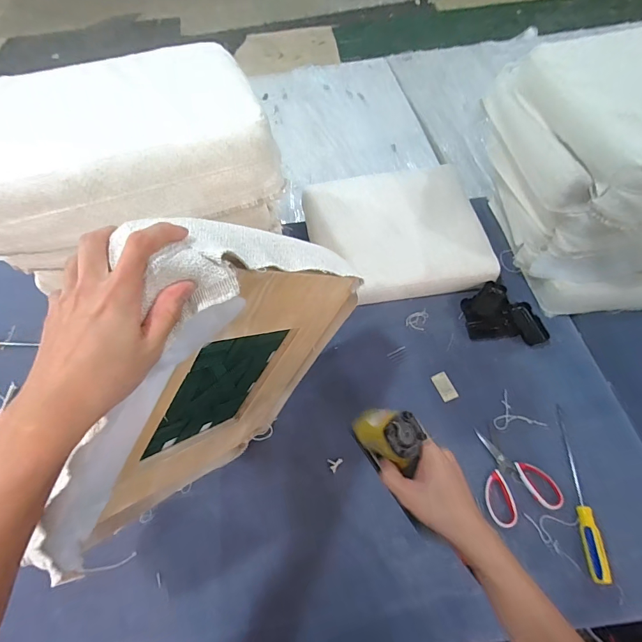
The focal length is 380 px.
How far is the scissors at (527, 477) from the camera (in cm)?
72.9
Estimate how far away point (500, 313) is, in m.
0.874
